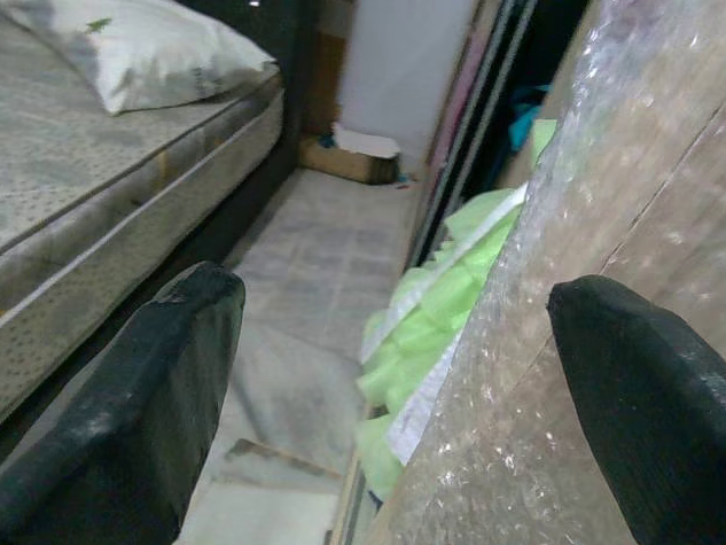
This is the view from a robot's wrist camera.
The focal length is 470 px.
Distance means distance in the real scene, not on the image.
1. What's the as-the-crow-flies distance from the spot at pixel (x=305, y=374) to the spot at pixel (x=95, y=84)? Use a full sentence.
The actual distance between the spot at pixel (x=305, y=374) and the spot at pixel (x=95, y=84) is close to 0.732 m.
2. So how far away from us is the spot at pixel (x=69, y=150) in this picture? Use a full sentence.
The range from the camera to the spot at pixel (x=69, y=150) is 0.782 m.
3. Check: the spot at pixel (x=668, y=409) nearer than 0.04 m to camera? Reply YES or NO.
NO
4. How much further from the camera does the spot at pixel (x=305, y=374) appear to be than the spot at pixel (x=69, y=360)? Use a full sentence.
The camera's distance to the spot at pixel (x=305, y=374) is greater than its distance to the spot at pixel (x=69, y=360) by 0.312 m.
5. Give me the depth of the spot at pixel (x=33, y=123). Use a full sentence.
The distance from the camera to the spot at pixel (x=33, y=123) comes out to 0.821 m.
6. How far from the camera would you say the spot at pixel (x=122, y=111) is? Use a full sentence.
The spot at pixel (x=122, y=111) is at a depth of 0.910 m.
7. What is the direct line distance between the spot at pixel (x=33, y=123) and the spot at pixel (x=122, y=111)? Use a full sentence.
The segment joining the spot at pixel (x=33, y=123) and the spot at pixel (x=122, y=111) has a length of 0.149 m.
